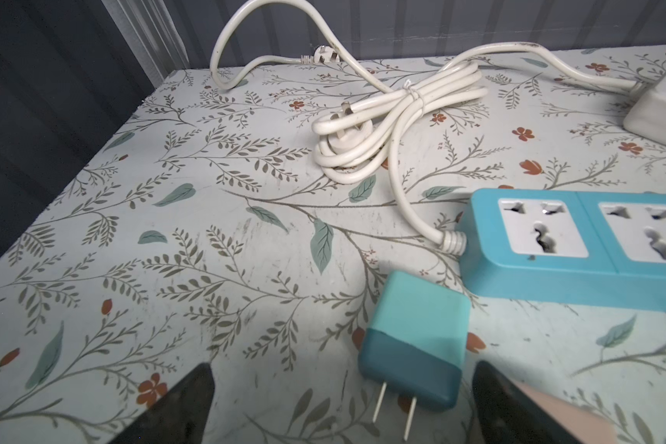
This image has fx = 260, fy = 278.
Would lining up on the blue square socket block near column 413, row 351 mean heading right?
Yes

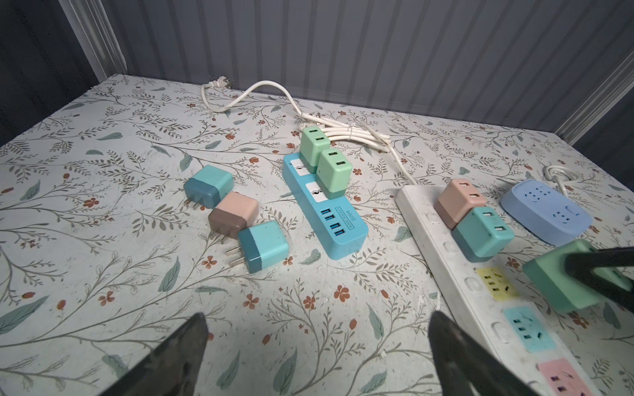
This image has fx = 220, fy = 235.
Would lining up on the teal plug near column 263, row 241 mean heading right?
No

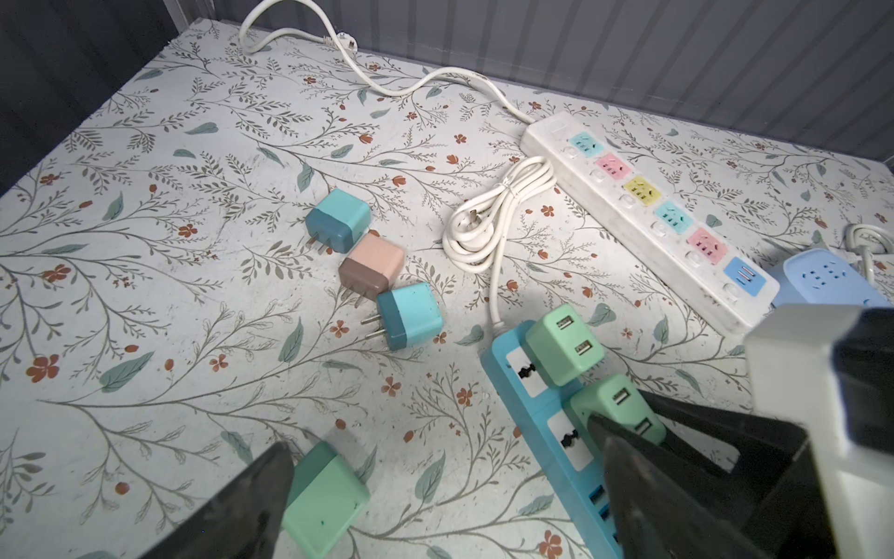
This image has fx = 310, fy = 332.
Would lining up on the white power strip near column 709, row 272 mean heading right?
Yes

